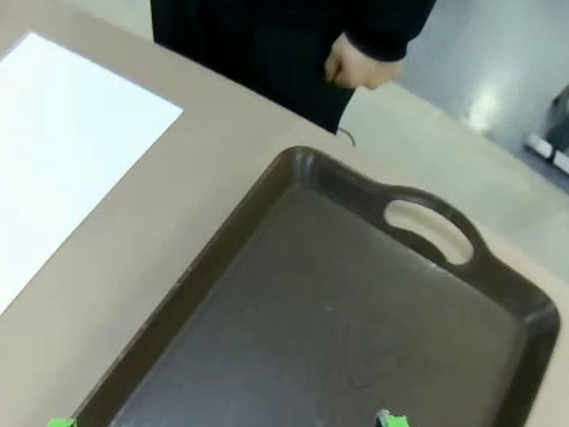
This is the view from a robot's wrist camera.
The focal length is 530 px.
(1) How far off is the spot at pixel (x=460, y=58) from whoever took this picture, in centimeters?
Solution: 207.3 cm
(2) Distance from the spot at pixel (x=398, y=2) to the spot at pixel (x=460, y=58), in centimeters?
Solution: 166.1 cm
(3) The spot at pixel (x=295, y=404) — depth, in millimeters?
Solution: 383 mm
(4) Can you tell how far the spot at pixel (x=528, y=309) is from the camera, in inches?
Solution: 17.3 in
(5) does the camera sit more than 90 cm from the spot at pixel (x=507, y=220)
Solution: yes
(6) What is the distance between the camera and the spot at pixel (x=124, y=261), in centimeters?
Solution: 42.5 cm
